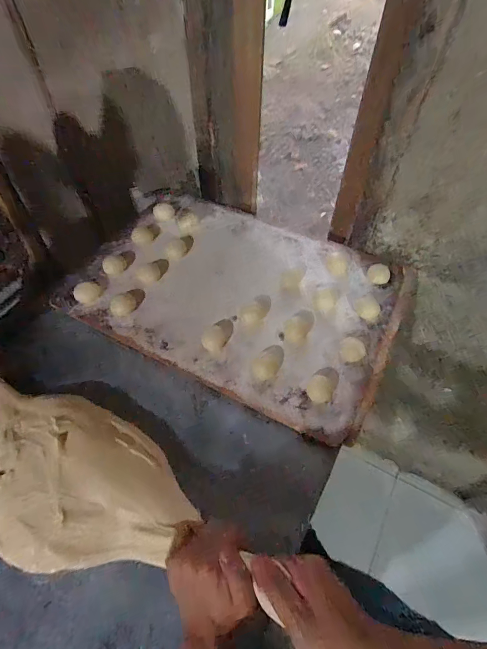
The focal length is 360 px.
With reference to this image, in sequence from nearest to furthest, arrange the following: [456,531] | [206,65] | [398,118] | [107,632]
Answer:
1. [107,632]
2. [398,118]
3. [206,65]
4. [456,531]

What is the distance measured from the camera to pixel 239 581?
13.41 inches

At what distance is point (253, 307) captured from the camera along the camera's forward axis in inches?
27.20

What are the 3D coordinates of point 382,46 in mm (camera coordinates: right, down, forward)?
(222, -443, 571)

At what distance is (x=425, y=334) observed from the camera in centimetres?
89.2

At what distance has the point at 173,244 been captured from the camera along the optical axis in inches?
30.97

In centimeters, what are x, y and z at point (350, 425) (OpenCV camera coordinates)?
(16.6, 15.7, 55.6)

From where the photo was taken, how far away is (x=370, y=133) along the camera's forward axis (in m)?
0.651

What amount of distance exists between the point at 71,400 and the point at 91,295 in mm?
232

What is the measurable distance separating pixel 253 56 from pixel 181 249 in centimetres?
40.1

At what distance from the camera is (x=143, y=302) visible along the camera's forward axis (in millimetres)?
705

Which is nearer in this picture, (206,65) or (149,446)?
(149,446)

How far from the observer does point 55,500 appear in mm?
457

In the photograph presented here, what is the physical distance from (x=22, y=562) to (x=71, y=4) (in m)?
0.965

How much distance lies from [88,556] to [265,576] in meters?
0.245

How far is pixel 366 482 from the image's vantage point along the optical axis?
4.832 ft

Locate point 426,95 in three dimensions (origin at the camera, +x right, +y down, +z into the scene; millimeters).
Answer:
(284, -356, 557)

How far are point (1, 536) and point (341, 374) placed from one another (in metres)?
0.535

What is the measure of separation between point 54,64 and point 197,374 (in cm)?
81.3

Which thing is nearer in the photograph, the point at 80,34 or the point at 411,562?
the point at 80,34

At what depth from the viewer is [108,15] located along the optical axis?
702mm

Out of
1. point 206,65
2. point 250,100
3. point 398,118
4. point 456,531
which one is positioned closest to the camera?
point 398,118

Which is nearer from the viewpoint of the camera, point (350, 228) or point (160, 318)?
point (160, 318)
